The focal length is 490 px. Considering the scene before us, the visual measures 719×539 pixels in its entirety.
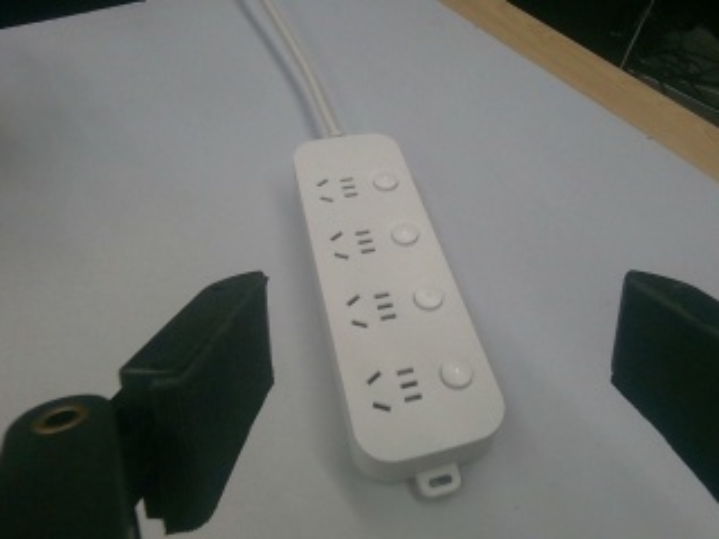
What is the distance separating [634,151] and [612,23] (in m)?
1.679

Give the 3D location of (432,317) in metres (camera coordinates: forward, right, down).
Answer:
(0.234, 0.035, 0.023)

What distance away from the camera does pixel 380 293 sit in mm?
242

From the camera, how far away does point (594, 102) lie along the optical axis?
0.399 metres

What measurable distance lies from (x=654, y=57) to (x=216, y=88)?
1.883m

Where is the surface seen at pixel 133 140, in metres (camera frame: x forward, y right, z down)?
(0.351, -0.157, -0.091)

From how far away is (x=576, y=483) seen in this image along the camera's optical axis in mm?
222

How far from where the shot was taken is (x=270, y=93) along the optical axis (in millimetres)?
389

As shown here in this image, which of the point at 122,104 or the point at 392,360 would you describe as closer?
the point at 392,360

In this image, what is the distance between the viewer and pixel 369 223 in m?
0.269

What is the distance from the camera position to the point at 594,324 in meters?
0.272

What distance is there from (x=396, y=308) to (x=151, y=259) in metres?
0.151

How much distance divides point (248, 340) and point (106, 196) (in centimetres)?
27.7

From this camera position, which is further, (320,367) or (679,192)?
(679,192)

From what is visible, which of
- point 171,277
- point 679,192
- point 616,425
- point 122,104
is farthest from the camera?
point 122,104

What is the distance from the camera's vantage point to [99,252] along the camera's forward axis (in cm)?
29.2

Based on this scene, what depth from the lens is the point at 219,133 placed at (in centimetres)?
35.8

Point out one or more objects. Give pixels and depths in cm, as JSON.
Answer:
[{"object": "round button", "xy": [454, 373], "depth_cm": 21.5}, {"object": "strip", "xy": [396, 297], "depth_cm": 24.1}]
